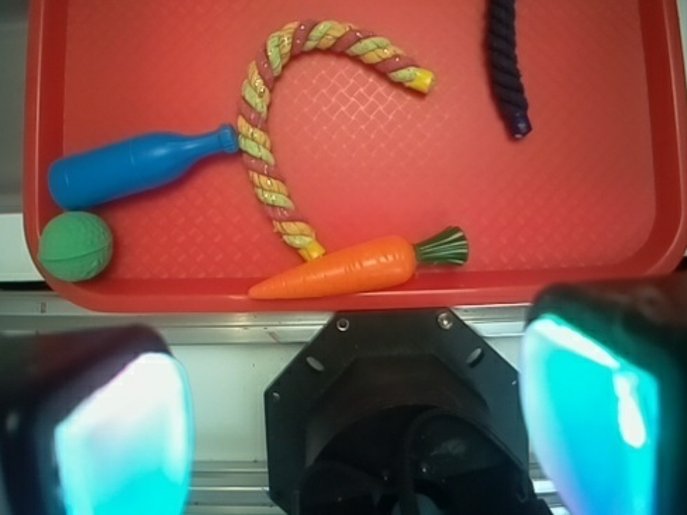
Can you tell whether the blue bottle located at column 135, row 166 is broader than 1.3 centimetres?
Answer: Yes.
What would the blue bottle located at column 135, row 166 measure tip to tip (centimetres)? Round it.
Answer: 11 centimetres.
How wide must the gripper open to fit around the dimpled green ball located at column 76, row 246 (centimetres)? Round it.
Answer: 4 centimetres.
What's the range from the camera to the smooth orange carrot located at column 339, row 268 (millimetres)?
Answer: 257 millimetres.
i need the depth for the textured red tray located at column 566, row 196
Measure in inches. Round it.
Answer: 11 inches.
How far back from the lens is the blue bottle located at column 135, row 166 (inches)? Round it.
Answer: 10 inches.
